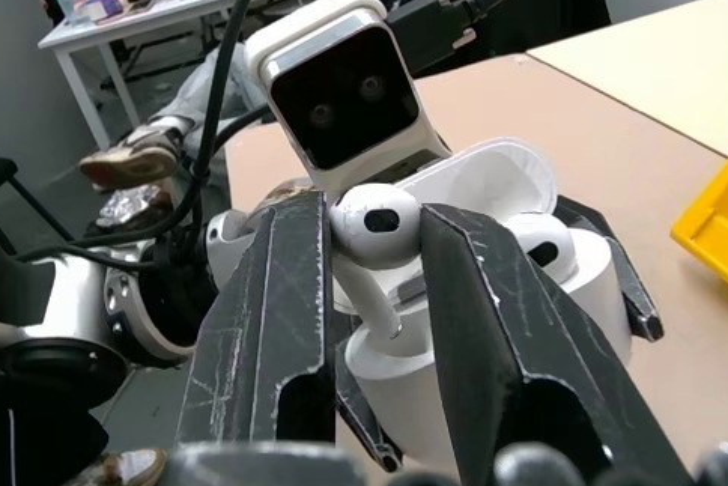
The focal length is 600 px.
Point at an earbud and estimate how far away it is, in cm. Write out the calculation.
Position in the image: (375, 220)
Opposite edges: (375, 184), (375, 270)
Size in pixels = 270 − 184 = 86 px
Physical size ≈ 1.5 cm
Distance = focal length × physical size / size in pixels = 600 × 1.5 / 86 = 10.5 cm
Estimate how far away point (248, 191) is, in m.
0.591
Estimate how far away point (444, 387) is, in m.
0.083
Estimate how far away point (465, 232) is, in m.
0.079
